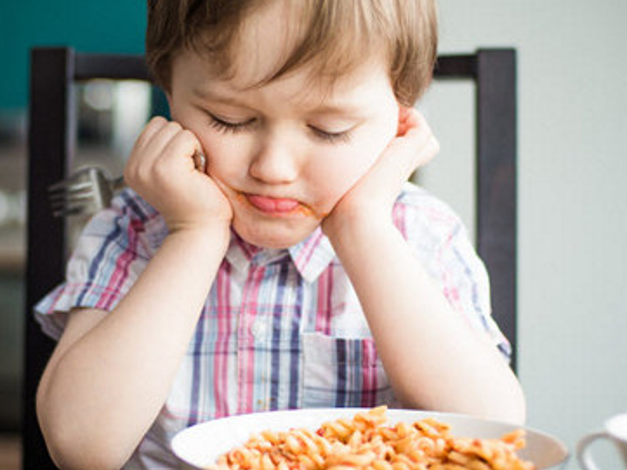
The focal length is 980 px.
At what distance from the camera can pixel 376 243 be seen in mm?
819

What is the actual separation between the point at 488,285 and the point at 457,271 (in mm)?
32

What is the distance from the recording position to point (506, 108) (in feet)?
3.16

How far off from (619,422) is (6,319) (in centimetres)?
217

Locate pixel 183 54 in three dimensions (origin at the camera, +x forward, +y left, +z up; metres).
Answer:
(0.80, 0.11, 0.15)

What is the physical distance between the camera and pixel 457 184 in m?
1.33

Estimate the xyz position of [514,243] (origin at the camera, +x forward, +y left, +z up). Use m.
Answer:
(0.96, -0.19, -0.01)

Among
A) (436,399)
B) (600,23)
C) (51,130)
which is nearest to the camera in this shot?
(436,399)

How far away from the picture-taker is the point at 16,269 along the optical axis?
245cm

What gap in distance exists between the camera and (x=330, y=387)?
3.12 feet

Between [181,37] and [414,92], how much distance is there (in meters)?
0.21

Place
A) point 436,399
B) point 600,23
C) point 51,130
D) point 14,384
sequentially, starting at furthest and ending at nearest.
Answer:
point 14,384
point 600,23
point 51,130
point 436,399

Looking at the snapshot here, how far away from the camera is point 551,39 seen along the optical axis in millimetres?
1253

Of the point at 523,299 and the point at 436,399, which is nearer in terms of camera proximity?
the point at 436,399

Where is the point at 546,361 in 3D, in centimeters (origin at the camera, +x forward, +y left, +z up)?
(130, -30, -16)

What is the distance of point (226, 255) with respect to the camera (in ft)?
3.18

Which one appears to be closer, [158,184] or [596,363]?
[158,184]

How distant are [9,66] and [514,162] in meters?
2.54

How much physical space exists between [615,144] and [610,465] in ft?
1.31

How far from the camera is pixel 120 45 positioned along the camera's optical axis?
10.3ft

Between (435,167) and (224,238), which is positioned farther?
(435,167)

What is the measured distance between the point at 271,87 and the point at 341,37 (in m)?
0.07

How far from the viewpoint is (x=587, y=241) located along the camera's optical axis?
127cm
